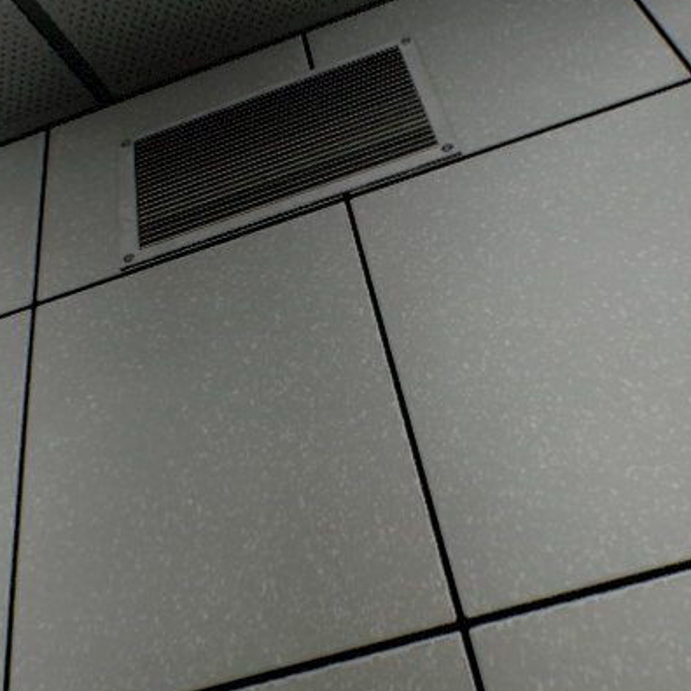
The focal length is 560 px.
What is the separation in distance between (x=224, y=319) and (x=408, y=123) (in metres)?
0.72

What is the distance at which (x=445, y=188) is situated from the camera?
4.53ft

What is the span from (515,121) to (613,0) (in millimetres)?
491

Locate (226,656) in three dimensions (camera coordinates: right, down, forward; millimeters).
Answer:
(-220, 583, 1110)

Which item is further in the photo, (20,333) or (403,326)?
(20,333)

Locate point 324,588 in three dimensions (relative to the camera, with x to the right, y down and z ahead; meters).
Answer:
(-0.04, 0.46, 1.10)

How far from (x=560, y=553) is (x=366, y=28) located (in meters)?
1.55

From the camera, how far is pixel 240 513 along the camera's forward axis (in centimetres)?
121

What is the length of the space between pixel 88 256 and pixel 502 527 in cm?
131

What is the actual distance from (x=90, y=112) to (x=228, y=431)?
127 cm

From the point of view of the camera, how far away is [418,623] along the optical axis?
104 centimetres

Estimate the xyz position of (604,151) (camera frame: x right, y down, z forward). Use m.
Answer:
(0.63, -0.47, 1.30)

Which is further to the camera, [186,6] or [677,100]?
[186,6]

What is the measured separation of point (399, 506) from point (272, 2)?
1.47m

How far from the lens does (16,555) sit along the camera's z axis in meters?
1.31

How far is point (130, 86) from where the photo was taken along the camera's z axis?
70.5 inches

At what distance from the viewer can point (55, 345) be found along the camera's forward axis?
1519 millimetres

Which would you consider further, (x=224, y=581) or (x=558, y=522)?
(x=224, y=581)

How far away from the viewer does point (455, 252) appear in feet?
4.27

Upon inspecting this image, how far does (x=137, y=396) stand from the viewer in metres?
1.39

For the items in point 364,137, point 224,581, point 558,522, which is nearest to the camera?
point 558,522

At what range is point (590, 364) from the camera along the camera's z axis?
112 cm

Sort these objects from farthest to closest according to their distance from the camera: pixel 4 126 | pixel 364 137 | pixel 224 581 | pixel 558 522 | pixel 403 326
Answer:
pixel 4 126 → pixel 364 137 → pixel 403 326 → pixel 224 581 → pixel 558 522
